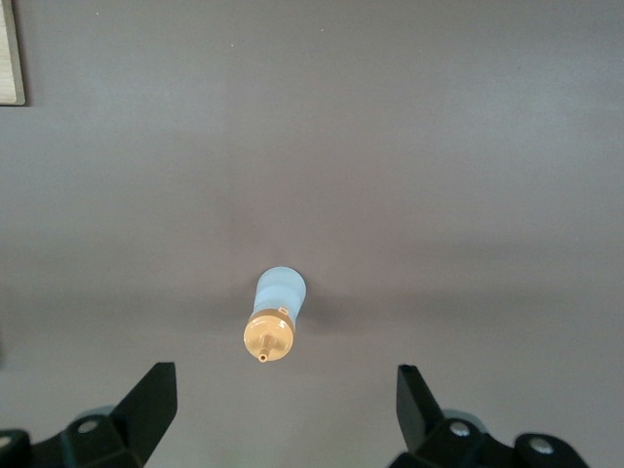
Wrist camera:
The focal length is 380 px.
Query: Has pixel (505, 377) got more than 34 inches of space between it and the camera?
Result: no
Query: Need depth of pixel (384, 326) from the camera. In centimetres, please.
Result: The depth is 56.4 centimetres.
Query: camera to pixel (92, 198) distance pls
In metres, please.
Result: Somewhere near 0.529 metres.
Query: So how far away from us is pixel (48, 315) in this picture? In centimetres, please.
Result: It's roughly 56.4 centimetres from the lens.
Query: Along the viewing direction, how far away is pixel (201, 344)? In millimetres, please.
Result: 572 millimetres from the camera.
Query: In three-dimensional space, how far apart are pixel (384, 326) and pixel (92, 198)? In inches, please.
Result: It's about 18.1 inches.
